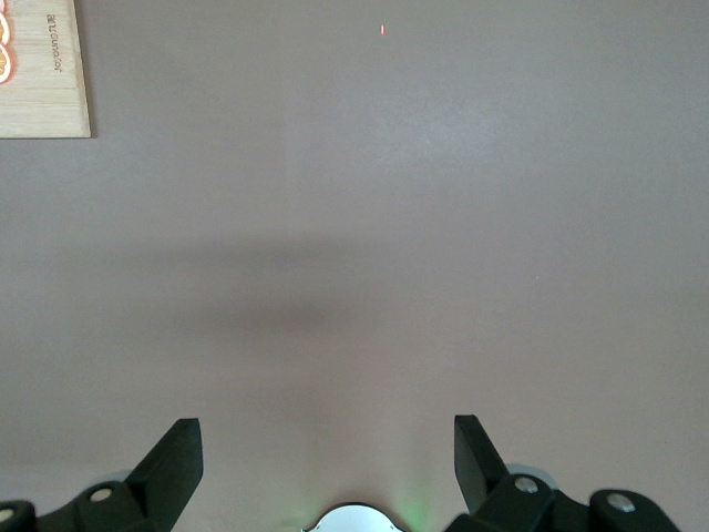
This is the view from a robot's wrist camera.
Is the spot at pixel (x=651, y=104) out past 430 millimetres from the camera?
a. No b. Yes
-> b
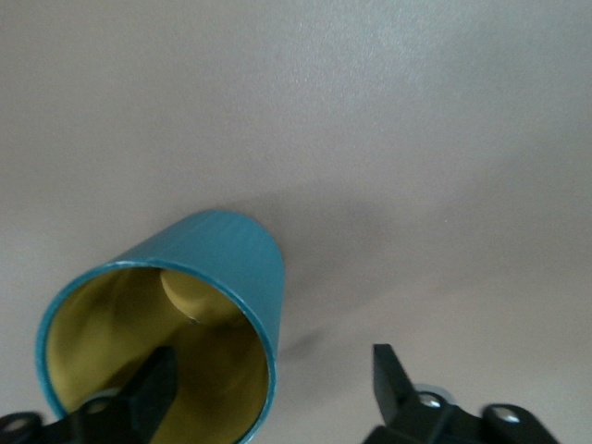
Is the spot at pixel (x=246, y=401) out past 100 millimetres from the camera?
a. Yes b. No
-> a
